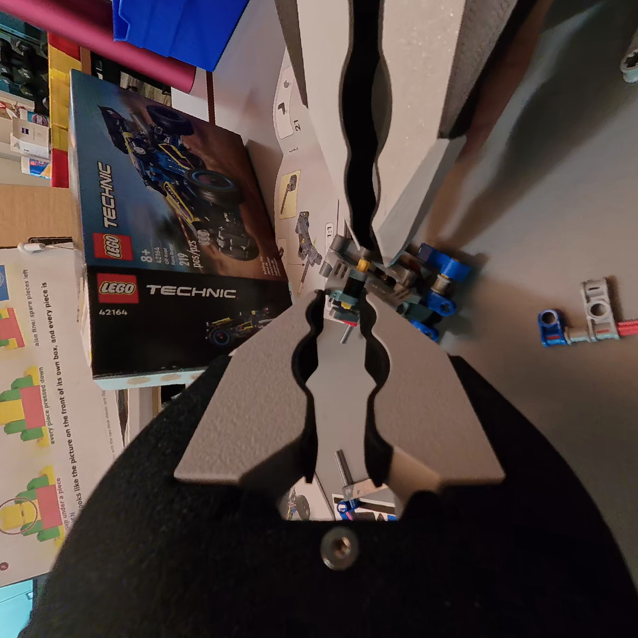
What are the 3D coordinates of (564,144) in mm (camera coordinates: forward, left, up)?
(126, -101, 72)

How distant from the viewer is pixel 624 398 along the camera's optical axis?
0.109 meters

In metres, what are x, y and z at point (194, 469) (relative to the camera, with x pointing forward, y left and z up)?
(0.067, 0.025, -0.031)

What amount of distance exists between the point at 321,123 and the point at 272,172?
20.1 cm

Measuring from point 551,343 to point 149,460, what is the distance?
0.469 ft

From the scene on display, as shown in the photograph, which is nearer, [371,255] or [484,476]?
[484,476]

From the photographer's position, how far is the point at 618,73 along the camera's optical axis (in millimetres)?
113

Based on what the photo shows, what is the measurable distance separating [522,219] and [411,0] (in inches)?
3.73

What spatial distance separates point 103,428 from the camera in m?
0.299

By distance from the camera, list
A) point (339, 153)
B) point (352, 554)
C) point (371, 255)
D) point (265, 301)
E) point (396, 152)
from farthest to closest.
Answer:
point (265, 301) → point (371, 255) → point (339, 153) → point (396, 152) → point (352, 554)

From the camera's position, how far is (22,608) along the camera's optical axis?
375.6cm

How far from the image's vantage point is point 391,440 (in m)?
0.069

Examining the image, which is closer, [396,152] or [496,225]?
[396,152]

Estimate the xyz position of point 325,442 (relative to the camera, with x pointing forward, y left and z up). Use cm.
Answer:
(24.8, -0.6, -9.7)

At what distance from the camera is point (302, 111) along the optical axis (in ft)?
0.833

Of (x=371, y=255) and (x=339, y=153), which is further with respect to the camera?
(x=371, y=255)

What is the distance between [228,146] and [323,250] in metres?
0.180

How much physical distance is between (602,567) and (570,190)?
133 millimetres

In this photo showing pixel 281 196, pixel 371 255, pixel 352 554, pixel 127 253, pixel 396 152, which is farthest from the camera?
pixel 281 196

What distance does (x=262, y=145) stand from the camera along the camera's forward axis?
1.077 ft

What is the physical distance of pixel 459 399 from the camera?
7.9 centimetres

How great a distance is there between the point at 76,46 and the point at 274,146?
6.170 feet

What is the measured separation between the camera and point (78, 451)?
29.6 cm
